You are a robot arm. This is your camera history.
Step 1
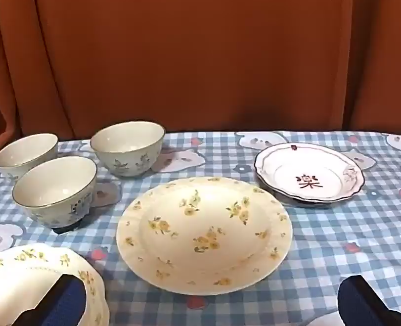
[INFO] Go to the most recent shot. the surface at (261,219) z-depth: 36.9 cm
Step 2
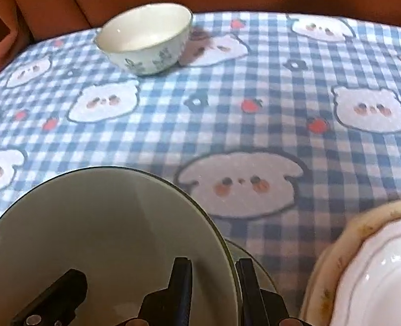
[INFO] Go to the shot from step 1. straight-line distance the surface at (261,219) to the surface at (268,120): 32.2 cm
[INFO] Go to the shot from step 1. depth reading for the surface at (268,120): 63.7 cm
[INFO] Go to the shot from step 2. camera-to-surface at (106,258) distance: 14.4 cm
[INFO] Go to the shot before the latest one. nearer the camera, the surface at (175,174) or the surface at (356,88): the surface at (175,174)
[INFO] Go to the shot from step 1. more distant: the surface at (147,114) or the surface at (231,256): the surface at (147,114)
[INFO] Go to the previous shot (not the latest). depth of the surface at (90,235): 38.7 cm
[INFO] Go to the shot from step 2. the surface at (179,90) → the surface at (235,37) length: 14.0 cm
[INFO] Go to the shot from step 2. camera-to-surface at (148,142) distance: 33.1 cm
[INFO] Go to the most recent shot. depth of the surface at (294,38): 41.8 cm
